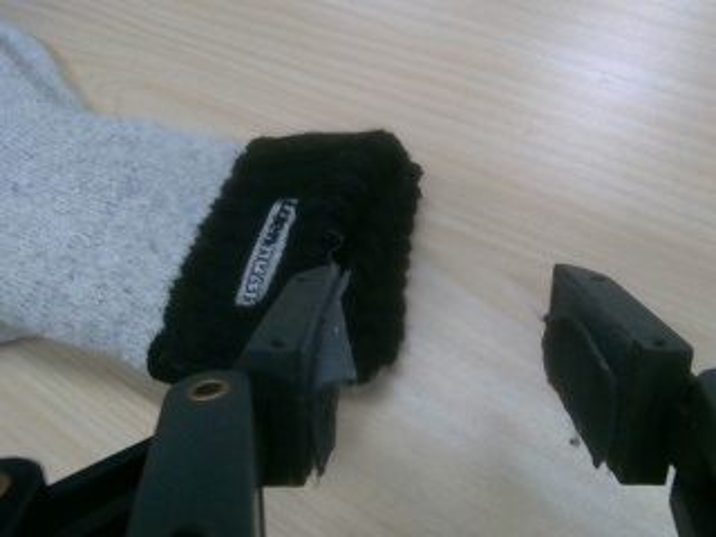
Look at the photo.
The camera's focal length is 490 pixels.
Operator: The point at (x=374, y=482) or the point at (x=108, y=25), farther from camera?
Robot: The point at (x=108, y=25).
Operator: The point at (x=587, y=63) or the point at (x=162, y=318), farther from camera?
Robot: The point at (x=587, y=63).
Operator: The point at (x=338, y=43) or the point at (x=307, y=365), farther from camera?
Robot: The point at (x=338, y=43).
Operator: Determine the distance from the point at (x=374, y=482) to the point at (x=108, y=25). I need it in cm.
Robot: Roughly 27.7 cm.
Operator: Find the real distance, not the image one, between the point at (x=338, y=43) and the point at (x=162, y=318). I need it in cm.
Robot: Roughly 16.4 cm.
